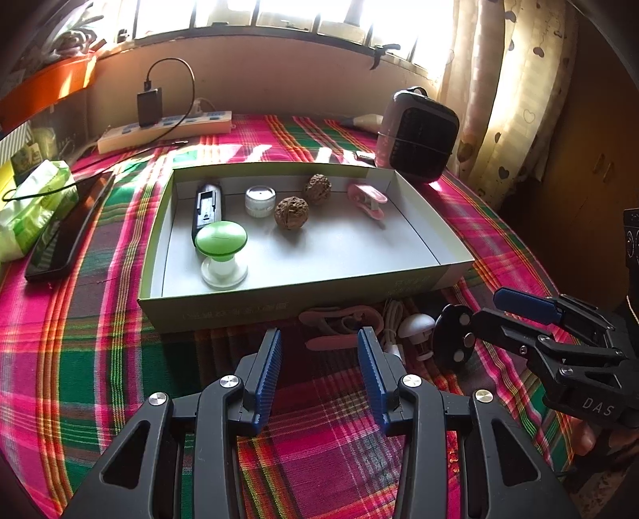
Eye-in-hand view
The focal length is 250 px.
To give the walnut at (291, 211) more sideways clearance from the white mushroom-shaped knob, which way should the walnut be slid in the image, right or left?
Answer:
left
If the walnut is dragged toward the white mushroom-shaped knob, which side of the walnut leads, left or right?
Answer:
right
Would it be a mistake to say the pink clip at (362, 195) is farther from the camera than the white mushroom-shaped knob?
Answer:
no
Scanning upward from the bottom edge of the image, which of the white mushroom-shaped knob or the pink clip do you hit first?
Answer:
the white mushroom-shaped knob
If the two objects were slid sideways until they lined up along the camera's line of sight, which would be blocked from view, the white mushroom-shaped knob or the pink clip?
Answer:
the pink clip
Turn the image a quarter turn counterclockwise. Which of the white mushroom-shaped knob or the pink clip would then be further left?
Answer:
the pink clip
